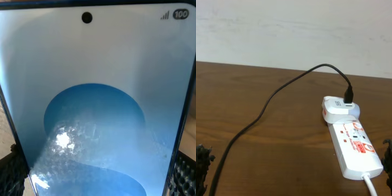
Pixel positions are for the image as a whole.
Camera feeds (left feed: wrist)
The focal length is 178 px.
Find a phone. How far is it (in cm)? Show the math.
Pixel: (91, 81)
Edges: (0, 97), (190, 97)
Span in pixels = 190 − 0 = 190 px
Actual span ≈ 7.8 cm
Distance = focal length × actual span / span in pixels = 178 × 7.8 / 190 = 7.3 cm
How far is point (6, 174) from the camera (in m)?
0.082
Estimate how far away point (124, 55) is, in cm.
6.4
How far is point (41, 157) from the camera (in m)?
0.087
